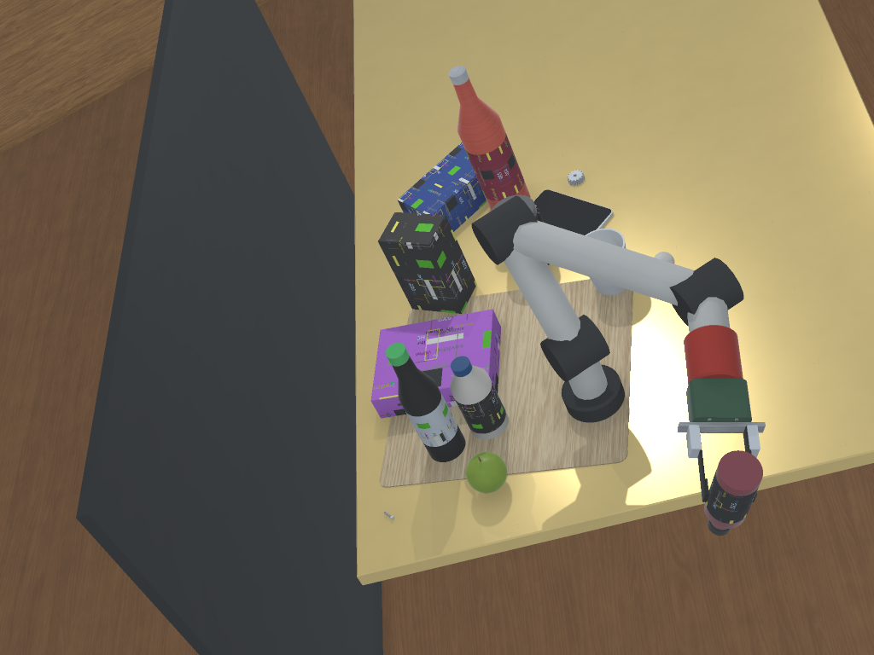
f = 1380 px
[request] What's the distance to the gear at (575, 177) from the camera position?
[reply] 8.0 feet
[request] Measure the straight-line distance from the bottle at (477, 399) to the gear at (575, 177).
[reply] 1.9 feet
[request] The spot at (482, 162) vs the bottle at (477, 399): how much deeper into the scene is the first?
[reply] 1.0 feet
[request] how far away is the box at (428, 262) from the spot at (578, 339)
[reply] 1.2 feet
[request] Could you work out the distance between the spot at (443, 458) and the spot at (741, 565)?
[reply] 3.2 feet
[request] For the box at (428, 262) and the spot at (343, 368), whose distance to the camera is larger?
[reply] the spot at (343, 368)
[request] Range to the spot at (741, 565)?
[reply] 9.3 feet
